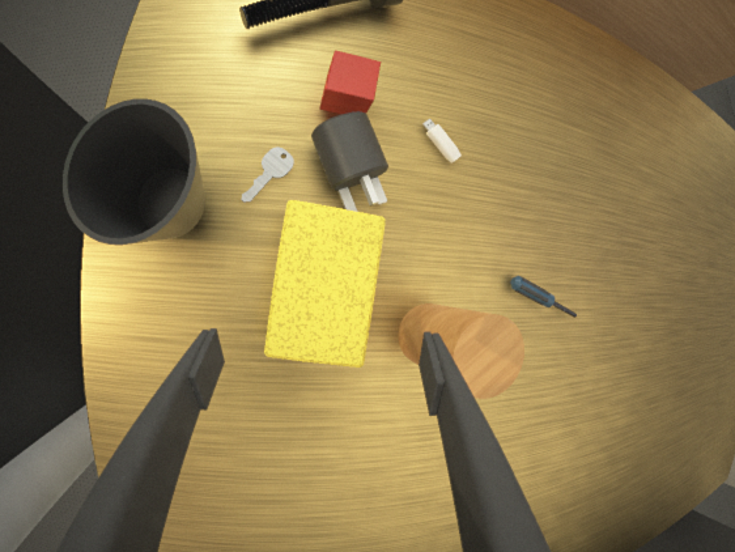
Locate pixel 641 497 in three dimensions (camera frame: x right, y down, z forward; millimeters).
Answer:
(374, 299, 345)

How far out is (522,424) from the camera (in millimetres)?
285

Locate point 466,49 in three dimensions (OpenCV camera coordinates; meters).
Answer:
(0.086, -0.196, 0.274)

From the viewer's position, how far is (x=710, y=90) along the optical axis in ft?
4.680

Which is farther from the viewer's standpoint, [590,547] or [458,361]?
[590,547]

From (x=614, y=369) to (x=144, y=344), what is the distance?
416mm

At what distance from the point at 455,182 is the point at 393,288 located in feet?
0.307

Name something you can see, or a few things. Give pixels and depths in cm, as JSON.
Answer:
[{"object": "cup", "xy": [134, 175], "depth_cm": 19.5}, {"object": "plug", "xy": [351, 156], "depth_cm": 21.3}, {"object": "screwdriver", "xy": [536, 294], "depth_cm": 27.3}, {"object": "block", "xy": [349, 84], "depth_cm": 21.6}, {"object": "cylinder", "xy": [470, 344], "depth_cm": 17.8}, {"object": "key", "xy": [271, 170], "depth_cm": 23.3}]

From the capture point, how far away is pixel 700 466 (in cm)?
39.4

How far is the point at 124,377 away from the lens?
21.1cm

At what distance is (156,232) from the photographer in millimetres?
144

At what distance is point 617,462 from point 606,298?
201mm

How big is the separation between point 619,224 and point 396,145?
0.245 meters

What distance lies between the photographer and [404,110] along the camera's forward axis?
0.850 feet

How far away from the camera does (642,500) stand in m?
0.347

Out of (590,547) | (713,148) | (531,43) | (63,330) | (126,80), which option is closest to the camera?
(126,80)

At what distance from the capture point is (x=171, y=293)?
8.66 inches

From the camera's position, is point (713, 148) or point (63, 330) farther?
point (63, 330)
